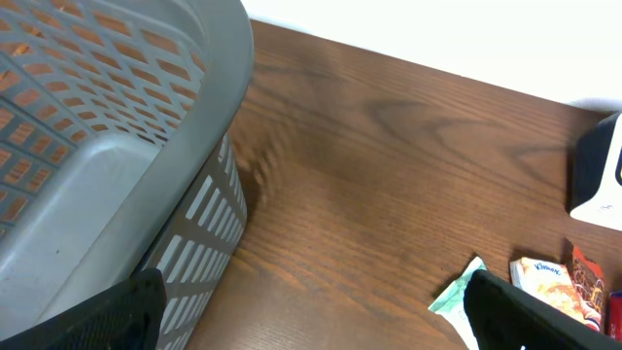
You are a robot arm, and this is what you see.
Question: In this picture, how far from the camera is the surface at (394, 100)? Tell me briefly.
Answer: 44.4 cm, roughly.

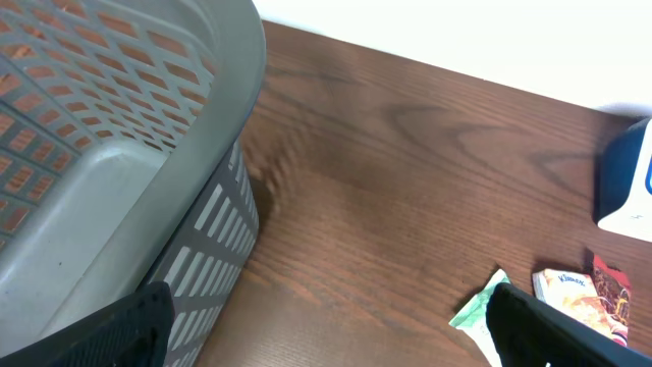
Question: In this picture, how far from the camera is the surface at (338, 347)? Tell me briefly.
Answer: 34.3 cm, roughly.

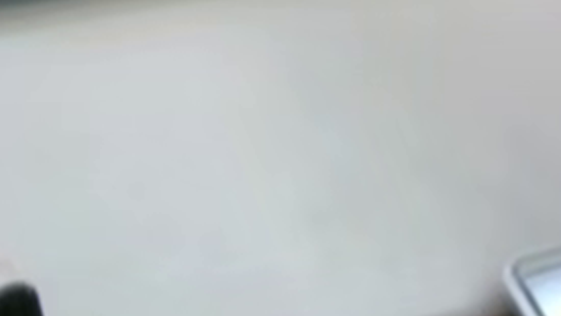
Question: In this picture, how far from the camera is the surface at (98, 310)? Tell me briefly.
Answer: 62.3 cm, roughly.

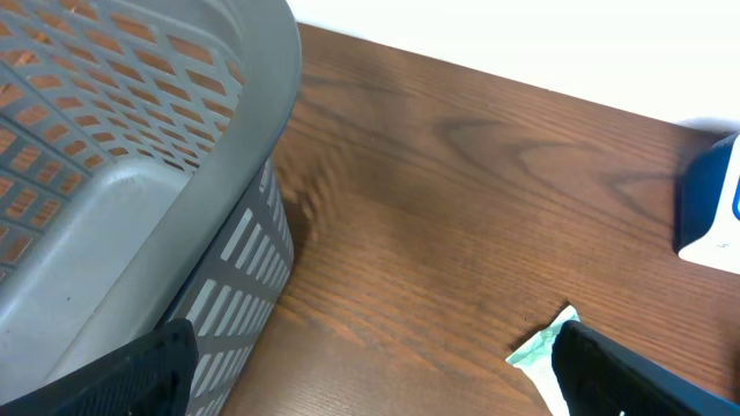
Question: In this picture, how far from the camera is the surface at (481, 191)? Tell me briefly.
Answer: 41.9 cm, roughly.

